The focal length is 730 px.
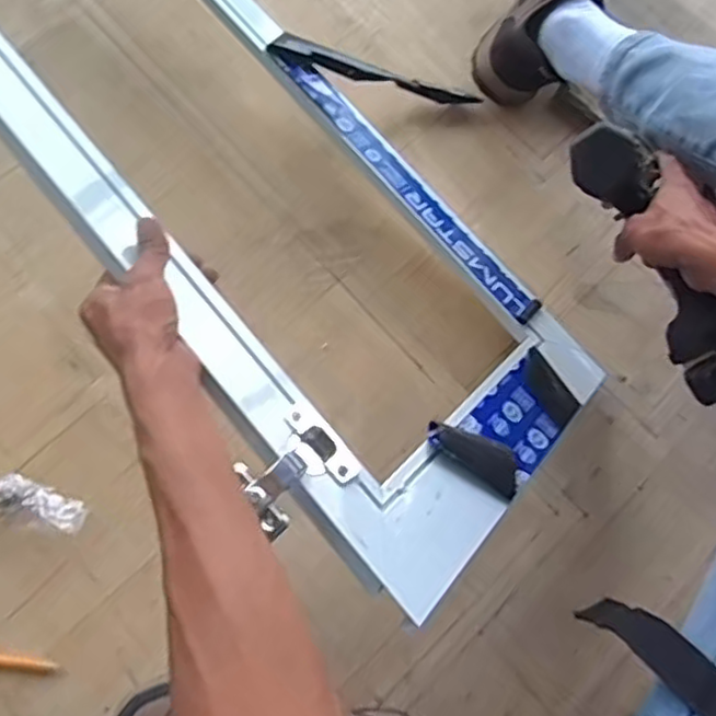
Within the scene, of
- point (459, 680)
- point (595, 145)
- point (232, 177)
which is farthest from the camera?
point (232, 177)

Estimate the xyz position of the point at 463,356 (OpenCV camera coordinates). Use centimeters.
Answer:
(10.6, -0.6, 72.0)

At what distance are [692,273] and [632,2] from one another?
47.7cm

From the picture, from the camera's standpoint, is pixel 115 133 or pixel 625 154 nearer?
pixel 625 154

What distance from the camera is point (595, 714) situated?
66.5cm

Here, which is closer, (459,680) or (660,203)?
(660,203)

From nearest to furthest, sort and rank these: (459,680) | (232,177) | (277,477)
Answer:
(277,477) < (459,680) < (232,177)

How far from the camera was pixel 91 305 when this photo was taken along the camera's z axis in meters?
0.50

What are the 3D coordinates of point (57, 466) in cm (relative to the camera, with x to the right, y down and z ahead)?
(-27.5, 9.3, 72.0)

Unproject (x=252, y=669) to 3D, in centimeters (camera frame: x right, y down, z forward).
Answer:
(-4.7, 14.0, 37.1)

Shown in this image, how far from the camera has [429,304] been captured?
2.403ft

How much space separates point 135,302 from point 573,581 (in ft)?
1.51

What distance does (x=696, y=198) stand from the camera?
0.52 metres

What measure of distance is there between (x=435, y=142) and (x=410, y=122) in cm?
3.6

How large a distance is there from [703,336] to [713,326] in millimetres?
10

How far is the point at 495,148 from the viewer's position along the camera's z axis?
2.513ft

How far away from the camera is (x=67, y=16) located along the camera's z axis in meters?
0.82

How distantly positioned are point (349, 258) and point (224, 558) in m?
0.40

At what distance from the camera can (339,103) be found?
71.2cm

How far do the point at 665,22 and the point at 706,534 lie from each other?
573 mm

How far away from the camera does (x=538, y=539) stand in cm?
68.9

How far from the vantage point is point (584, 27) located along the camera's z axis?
2.113ft

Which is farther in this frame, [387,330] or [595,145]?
[387,330]
